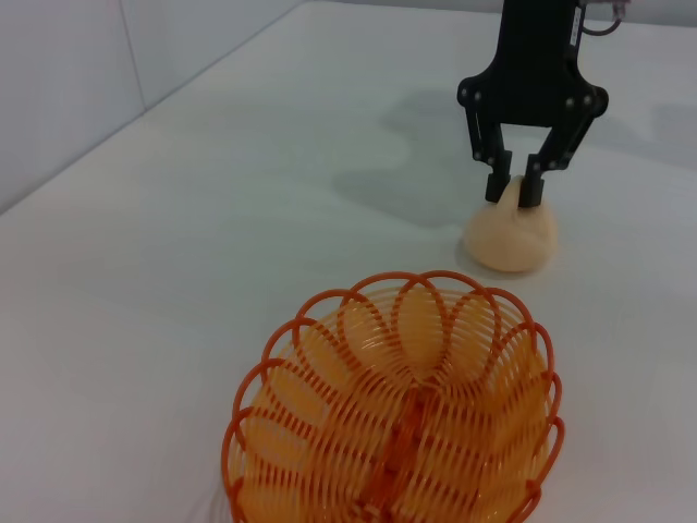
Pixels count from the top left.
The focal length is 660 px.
Query: Distance from the pastry near (512,239) to the surface at (110,494) (inches)?
Result: about 10.5 in
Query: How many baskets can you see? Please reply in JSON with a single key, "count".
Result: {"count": 1}
Query: Nearer to camera: the surface at (27,260), or the surface at (253,364)?
Result: the surface at (253,364)
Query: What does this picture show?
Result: A black robotic gripper is holding a pale, beige, rounded object on a white surface, with an orange woven basket in the foreground.
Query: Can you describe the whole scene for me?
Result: An orange woven basket with a looped, scalloped rim sits on a plain white surface, partly cut off by the bottom of the picture. Beyond it, a black two-fingered gripper reaches down from the top and pinches a soft-looking beige object. The surroundings are pale and mostly bare, with soft shadows on the surface near the gripper.
Query: What distance separates the pastry near (512,239) from the camera (inches)?
Result: about 16.3 in
Query: How far away from the viewer does the surface at (315,385) sit (inches)?
Result: about 12.5 in
